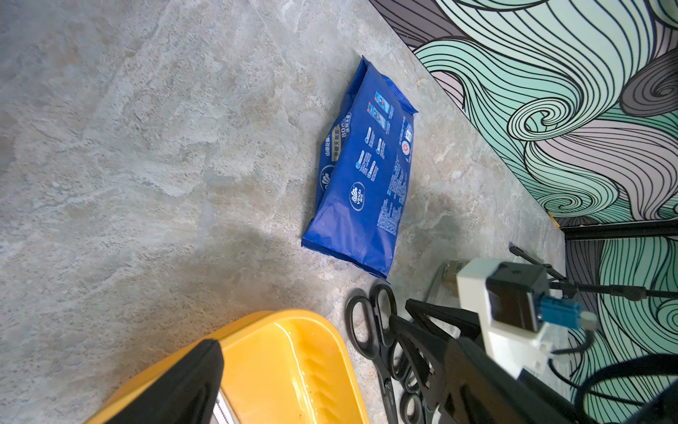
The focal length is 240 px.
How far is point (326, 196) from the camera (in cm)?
22.8
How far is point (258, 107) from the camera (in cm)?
22.8
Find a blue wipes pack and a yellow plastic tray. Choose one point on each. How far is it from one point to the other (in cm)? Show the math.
Blue wipes pack: at (366, 149), depth ≈ 24.6 cm
Yellow plastic tray: at (288, 378), depth ≈ 21.2 cm
Difference in the image plane ≈ 21.4 cm
Depth difference = 24.6 - 21.2 = 3.4 cm
Straight-line distance = sqrt(difference in the image plane^2 + depth difference^2) = sqrt(21.4^2 + 3.4^2) = 21.7 cm
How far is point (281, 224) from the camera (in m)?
0.227
